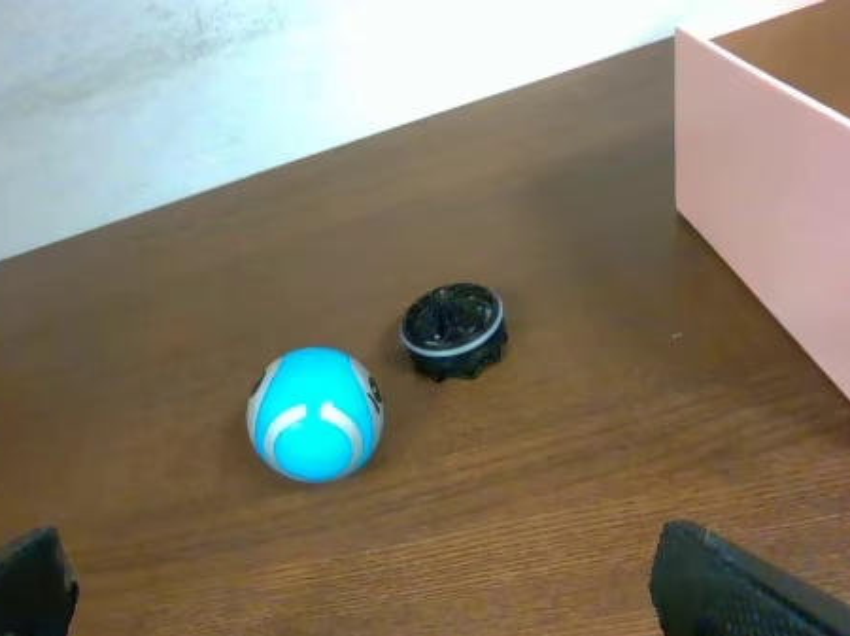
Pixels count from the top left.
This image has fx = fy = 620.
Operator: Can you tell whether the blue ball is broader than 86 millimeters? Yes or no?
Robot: no
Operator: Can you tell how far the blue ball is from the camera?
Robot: roughly 250 millimeters
